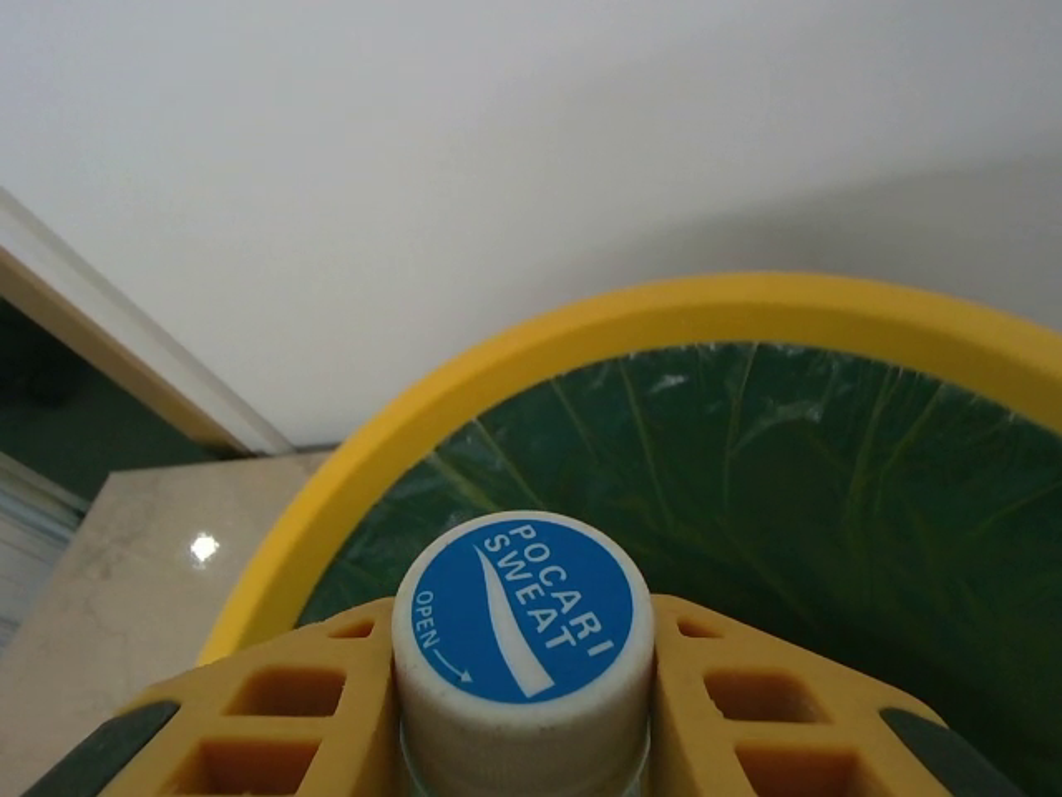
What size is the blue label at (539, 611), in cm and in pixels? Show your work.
Real size ≈ 2.5 cm
Edges: (412, 611), (631, 611)
Size in pixels = 631 - 412 = 219 px
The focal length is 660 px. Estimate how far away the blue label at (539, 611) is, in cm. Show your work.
Distance = focal length × real size / size in pixels = 660 × 2.5 / 219 = 7.5 cm
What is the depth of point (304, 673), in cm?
7.1
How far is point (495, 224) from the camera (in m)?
0.448
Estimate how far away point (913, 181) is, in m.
0.373
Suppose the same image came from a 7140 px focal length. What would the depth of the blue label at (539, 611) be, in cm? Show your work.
Distance = focal length × real size / size in pixels = 7140 × 2.5 / 219 = 81.5 cm
